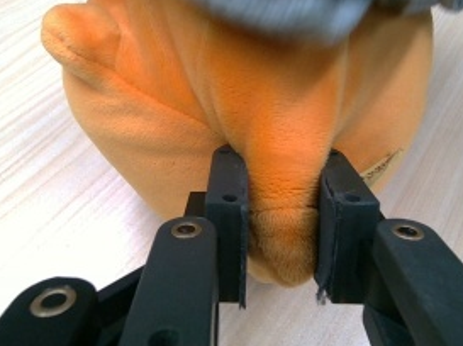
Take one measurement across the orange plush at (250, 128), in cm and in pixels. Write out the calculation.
True size ≈ 10.0 cm
Edge pixels: (67, 92), (396, 157)
Apparent size = √((396 - 67)² + (157 - 92)²) = 335 px
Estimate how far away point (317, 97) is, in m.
0.08
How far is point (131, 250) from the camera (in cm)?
15.7
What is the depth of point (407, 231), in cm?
7.1
